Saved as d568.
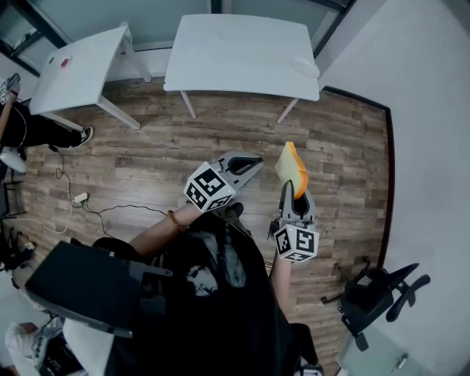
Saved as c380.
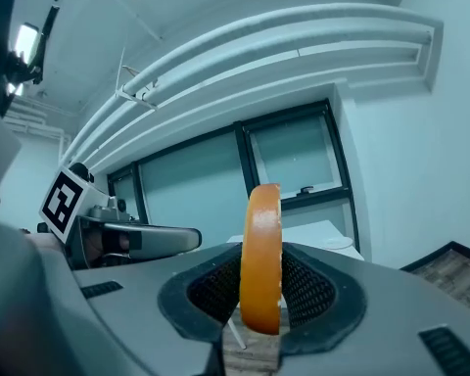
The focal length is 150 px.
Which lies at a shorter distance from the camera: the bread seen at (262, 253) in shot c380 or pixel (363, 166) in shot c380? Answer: bread seen at (262, 253) in shot c380
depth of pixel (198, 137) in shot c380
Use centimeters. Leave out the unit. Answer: 159.3
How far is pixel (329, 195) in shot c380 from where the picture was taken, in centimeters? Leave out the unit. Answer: 114.8
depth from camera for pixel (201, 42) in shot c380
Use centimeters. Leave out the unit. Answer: 63.1
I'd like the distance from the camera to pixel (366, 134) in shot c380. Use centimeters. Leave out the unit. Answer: 76.3
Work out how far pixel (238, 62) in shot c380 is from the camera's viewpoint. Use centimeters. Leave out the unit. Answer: 80.0
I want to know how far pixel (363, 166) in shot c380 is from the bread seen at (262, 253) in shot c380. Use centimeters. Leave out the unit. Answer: 113.5
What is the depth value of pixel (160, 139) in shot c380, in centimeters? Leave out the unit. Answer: 146.9
